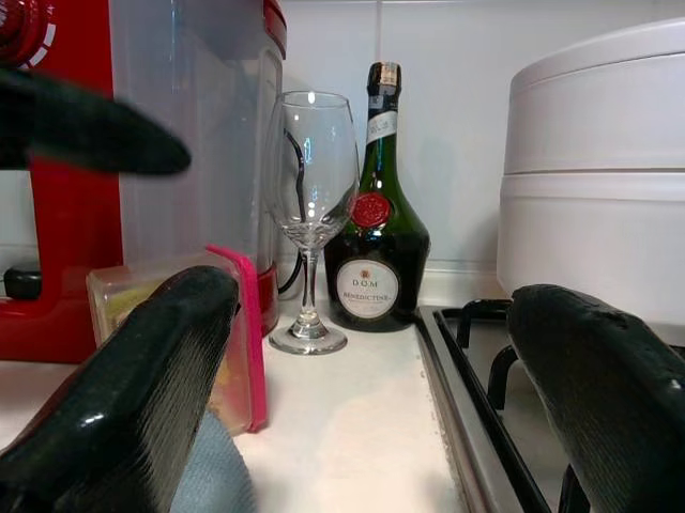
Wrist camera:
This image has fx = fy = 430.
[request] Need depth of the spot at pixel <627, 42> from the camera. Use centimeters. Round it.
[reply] 23 cm.
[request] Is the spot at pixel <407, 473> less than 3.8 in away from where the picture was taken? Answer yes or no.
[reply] No.
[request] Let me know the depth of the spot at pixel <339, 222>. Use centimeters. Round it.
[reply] 35 cm.
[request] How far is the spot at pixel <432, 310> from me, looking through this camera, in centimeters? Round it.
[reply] 45 cm.
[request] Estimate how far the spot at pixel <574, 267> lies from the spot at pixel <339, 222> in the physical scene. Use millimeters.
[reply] 175 mm.
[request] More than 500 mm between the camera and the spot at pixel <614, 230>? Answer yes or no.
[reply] No.
